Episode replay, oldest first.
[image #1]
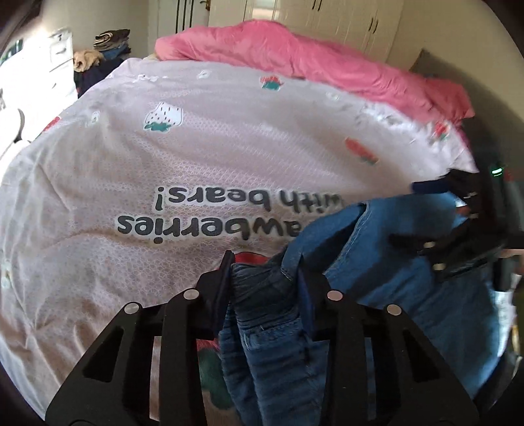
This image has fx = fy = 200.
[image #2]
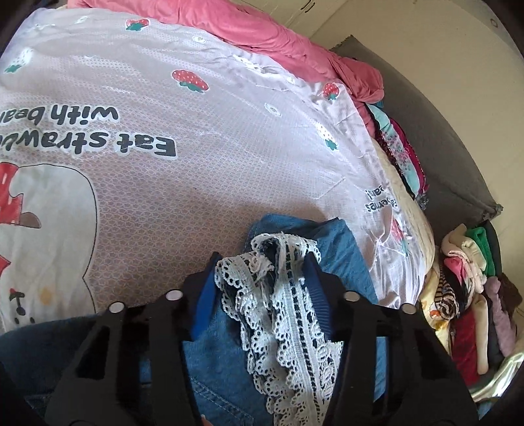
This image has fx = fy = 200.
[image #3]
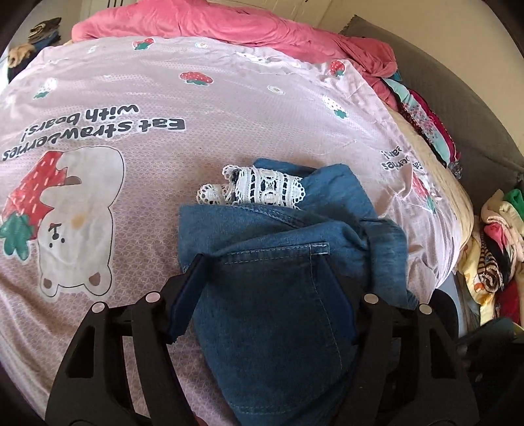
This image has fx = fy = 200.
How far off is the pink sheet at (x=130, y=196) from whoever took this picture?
It's 13.7 centimetres away.
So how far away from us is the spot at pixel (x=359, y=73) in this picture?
Close to 74.5 centimetres.
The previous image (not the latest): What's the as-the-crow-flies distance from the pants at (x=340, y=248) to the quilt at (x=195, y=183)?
About 14.4 centimetres, straight-line.
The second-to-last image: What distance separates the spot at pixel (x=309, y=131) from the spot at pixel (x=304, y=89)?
My estimate is 26.4 centimetres.
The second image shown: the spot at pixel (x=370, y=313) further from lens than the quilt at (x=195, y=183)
no
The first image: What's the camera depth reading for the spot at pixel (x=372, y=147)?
Close to 31.1 centimetres.
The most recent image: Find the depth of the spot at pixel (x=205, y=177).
Close to 17.5 centimetres.
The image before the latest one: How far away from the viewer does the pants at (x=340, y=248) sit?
Somewhere near 18.0 centimetres.
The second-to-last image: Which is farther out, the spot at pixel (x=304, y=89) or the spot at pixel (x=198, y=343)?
The spot at pixel (x=304, y=89), I'd say.
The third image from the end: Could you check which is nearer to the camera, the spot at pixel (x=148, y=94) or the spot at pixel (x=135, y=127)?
The spot at pixel (x=135, y=127) is the nearer one.
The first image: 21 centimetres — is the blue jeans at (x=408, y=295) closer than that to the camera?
yes
